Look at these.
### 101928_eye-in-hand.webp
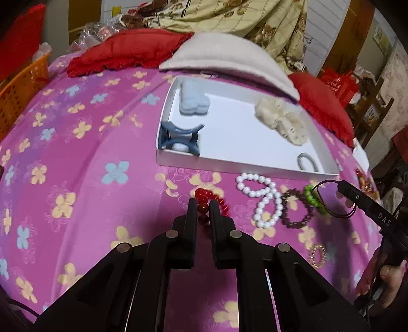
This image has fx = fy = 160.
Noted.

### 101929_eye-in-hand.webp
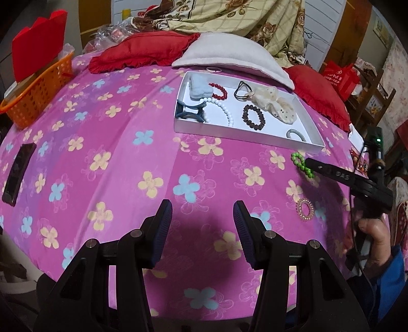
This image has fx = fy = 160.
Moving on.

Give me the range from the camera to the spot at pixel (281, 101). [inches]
around 13.6 inches
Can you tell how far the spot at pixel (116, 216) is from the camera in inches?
around 7.2 inches
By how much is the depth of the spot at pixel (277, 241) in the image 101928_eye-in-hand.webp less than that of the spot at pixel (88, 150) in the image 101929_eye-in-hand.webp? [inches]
2.4 inches
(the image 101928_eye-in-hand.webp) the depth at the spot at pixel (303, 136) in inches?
around 11.0 inches
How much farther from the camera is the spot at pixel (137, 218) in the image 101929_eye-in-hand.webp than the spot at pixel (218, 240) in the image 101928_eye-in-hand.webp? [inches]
4.4 inches
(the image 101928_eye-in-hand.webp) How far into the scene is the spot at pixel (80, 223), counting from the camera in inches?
around 5.2 inches
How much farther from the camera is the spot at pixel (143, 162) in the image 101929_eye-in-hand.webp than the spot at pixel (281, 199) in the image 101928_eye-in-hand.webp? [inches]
1.2 inches
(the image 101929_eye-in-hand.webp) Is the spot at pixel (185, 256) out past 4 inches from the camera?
yep
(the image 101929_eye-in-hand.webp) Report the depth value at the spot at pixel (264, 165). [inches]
around 10.3 inches
